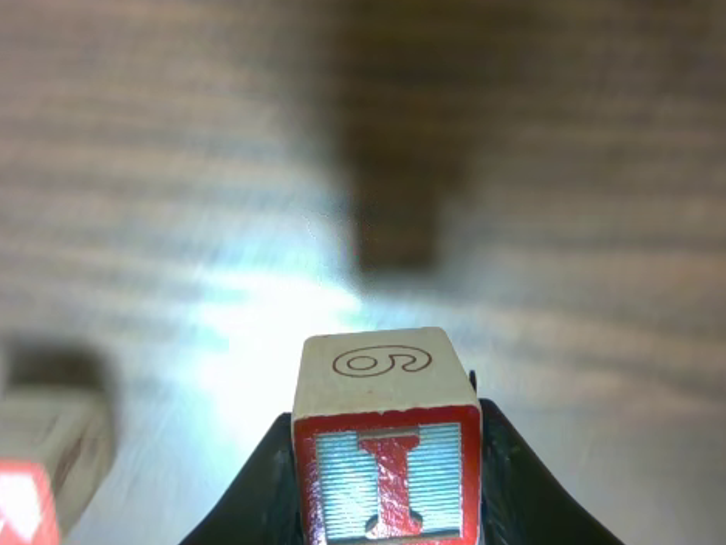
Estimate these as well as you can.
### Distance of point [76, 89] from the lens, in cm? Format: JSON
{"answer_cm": 11.8}

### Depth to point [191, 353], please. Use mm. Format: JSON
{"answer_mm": 144}

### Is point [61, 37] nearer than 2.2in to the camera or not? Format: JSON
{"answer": false}

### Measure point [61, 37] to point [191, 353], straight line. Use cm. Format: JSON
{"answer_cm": 8.5}

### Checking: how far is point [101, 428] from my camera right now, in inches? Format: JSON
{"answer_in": 6.1}

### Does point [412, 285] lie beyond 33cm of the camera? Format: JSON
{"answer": false}

